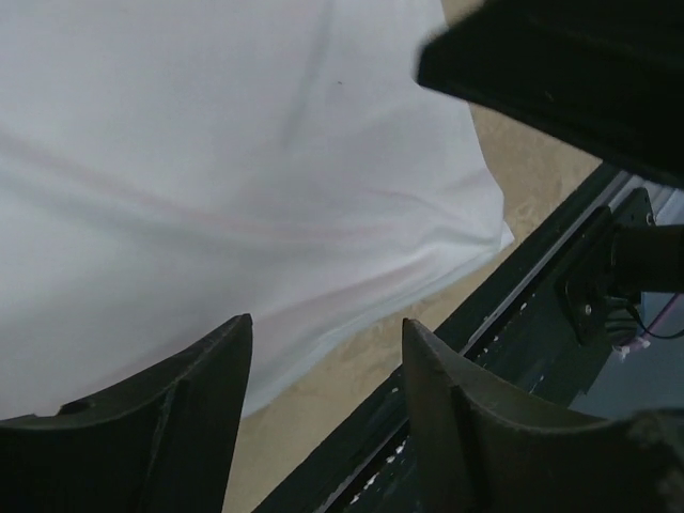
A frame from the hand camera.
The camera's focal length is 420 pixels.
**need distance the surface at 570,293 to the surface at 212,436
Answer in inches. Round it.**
About 13 inches.

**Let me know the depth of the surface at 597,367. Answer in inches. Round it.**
About 16 inches.

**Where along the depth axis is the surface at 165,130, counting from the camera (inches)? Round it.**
About 7 inches.

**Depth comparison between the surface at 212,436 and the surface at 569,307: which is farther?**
The surface at 569,307.

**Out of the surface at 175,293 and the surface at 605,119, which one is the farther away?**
The surface at 175,293.

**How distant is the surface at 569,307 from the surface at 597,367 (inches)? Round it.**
About 3 inches.

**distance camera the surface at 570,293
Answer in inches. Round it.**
About 14 inches.

